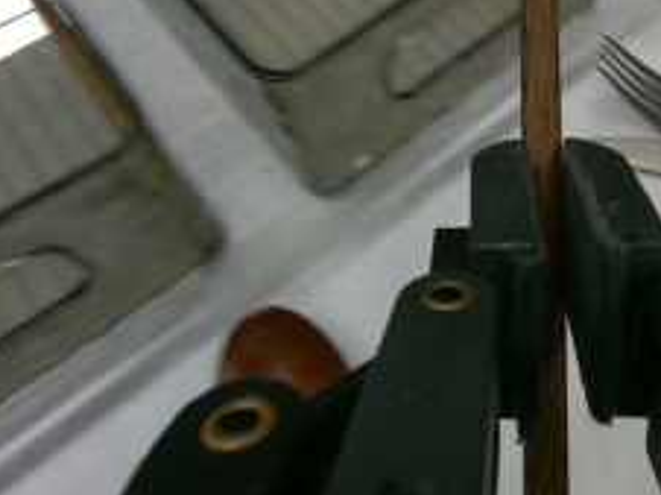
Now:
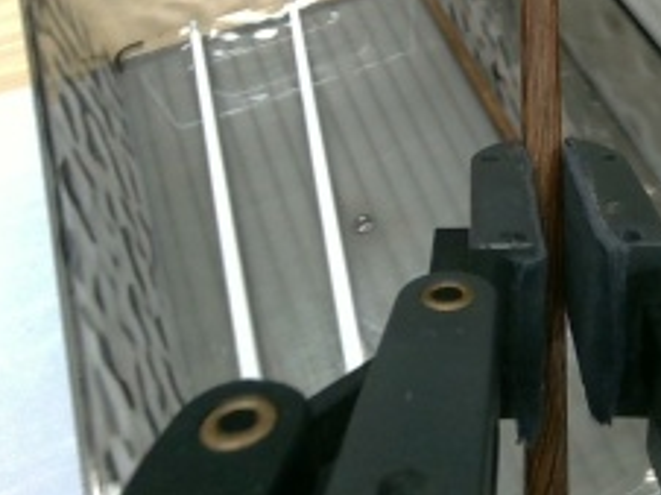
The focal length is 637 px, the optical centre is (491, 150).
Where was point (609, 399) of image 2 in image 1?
on the gripper
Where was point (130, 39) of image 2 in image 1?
out of view
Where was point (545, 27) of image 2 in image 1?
moved
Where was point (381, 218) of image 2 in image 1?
out of view
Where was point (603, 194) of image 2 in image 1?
on the gripper
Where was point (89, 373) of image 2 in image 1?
out of view
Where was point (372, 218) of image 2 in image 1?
out of view
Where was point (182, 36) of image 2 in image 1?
out of view
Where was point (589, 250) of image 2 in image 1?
on the gripper
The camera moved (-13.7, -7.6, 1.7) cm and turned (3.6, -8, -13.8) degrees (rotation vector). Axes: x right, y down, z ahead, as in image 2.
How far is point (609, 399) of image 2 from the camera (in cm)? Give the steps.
In image 1: it moves with the camera, so can't triangulate
Estimated depth ≈ 7.5 cm
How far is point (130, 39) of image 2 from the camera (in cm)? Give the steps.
In image 1: out of view, so can't triangulate
Estimated depth ≈ 28.4 cm
